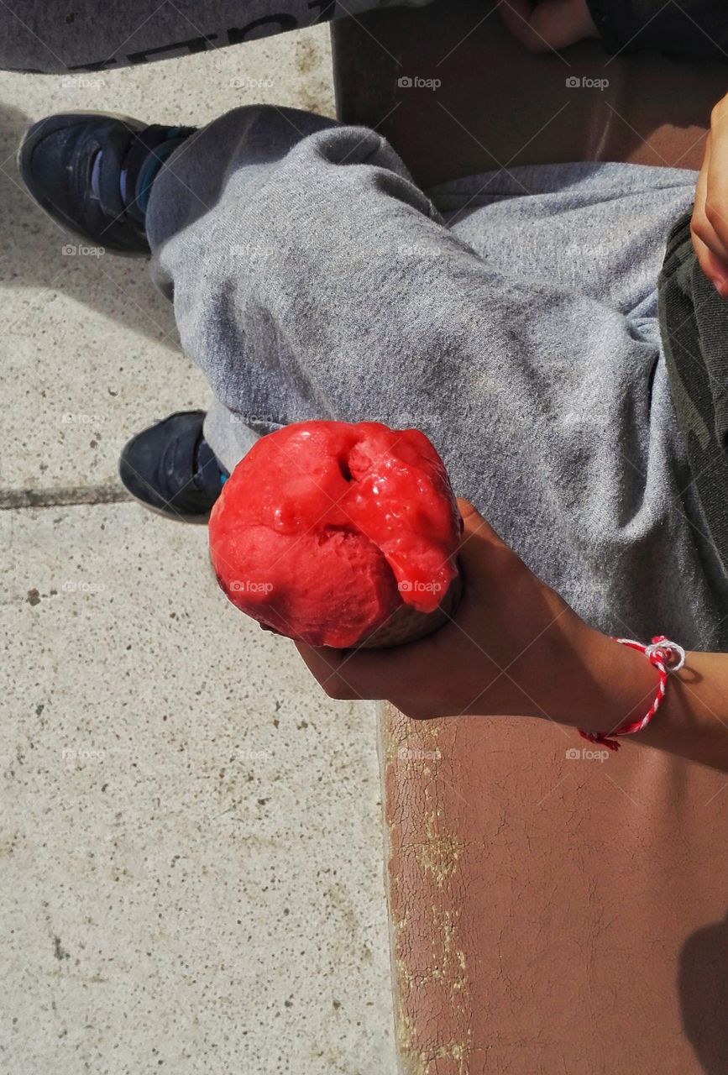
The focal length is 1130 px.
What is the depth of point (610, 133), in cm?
54.9
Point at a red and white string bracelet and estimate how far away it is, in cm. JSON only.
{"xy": [663, 667], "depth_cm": 38.9}
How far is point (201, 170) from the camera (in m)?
0.515
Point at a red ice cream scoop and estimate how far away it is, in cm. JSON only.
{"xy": [339, 533], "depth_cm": 32.1}
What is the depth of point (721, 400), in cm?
39.4
